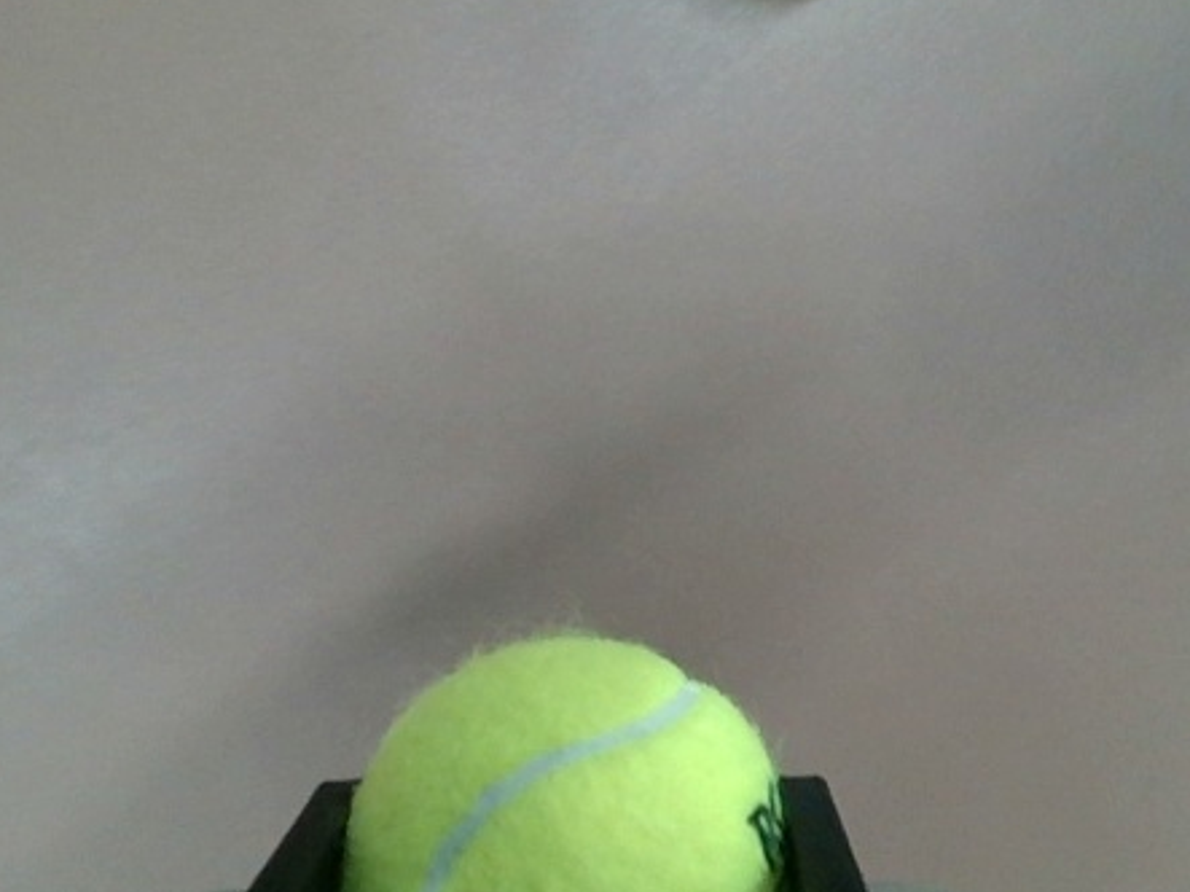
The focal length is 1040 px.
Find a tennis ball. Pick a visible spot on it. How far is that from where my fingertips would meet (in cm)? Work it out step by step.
Where the fingertips would meet: pixel (571, 820), depth: about 16.4 cm
Tennis ball: pixel (560, 887), depth: about 12.1 cm
Ahead = object depth - fingertip depth = 12.1 - 16.4 = -4.3 cm
Right of the fingertips: about 0.1 cm
Down from the fingertips: about -0.8 cm
Distance = sqrt(ahead^2 + right^2 + down^2) = sqrt((-4.3)^2 + 0.1^2 + (-0.8)^2) = 4.4 cm
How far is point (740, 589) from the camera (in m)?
0.331
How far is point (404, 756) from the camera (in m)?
0.138
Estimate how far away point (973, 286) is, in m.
0.303
